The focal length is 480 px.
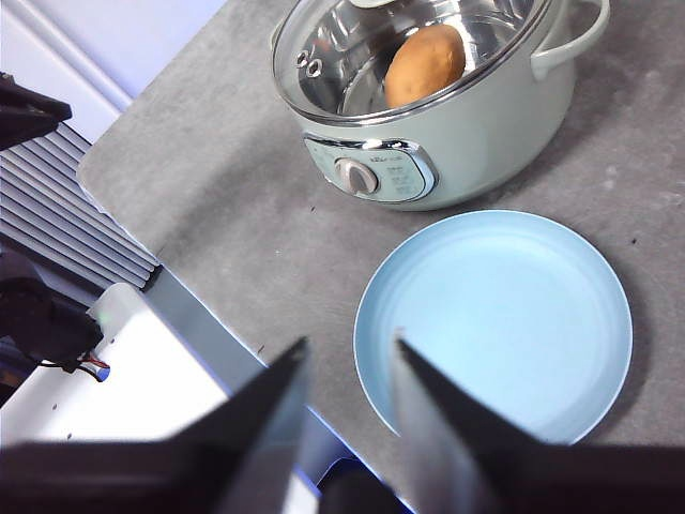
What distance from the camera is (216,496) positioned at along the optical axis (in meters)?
0.06

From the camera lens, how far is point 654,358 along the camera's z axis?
0.32 m

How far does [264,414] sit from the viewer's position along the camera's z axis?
0.287 feet

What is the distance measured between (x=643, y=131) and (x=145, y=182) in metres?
0.60

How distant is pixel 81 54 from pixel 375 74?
46.10 inches

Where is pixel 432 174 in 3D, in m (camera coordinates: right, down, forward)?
(0.064, -0.063, 0.374)

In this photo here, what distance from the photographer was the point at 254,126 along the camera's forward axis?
2.094 feet

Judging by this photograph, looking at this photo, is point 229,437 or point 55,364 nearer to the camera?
point 229,437

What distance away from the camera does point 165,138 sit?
717 millimetres

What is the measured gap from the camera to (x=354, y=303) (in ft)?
1.45

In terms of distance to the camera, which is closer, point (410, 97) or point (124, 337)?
point (410, 97)

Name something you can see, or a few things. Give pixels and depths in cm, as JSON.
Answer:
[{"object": "light-blue plate", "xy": [491, 321], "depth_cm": 37.6}, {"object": "pot", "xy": [450, 129], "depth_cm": 34.8}, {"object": "orange-brown potato", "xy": [425, 64], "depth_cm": 40.2}]

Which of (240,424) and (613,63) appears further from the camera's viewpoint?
(613,63)

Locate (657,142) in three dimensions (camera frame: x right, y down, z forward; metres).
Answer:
(0.249, -0.092, 0.393)

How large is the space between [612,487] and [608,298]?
0.33 meters

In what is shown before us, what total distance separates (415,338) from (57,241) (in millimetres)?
1440

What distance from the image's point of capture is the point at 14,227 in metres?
1.38

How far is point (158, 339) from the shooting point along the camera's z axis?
20.81 inches
